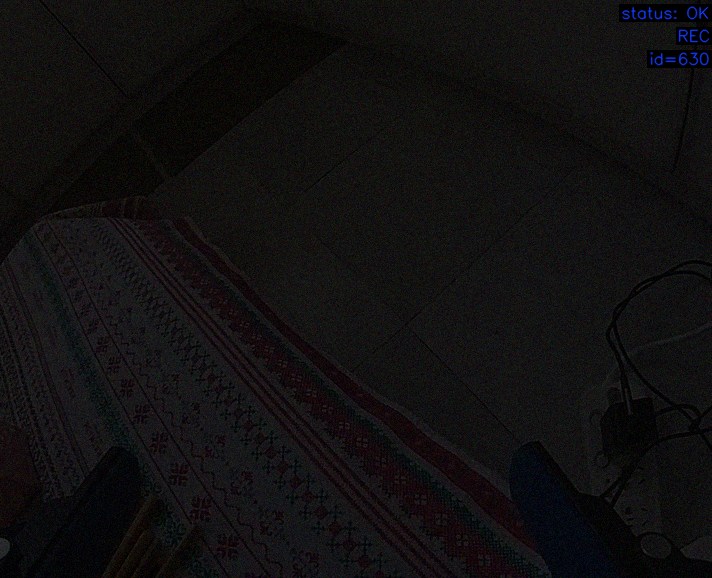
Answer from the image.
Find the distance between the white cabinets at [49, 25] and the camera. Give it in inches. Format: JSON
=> {"result_in": 30.6}
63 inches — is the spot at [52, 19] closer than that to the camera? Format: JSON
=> {"result": true}
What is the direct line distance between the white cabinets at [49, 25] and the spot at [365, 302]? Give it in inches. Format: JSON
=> {"result_in": 39.1}
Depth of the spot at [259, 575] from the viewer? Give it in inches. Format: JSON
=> {"result_in": 8.0}
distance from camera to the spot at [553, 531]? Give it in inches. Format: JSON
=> {"result_in": 3.2}
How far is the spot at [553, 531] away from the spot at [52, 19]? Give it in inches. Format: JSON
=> {"result_in": 48.5}
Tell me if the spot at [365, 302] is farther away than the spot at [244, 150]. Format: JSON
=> {"result": false}
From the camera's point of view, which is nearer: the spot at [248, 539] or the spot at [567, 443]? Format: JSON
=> {"result": "spot at [248, 539]"}
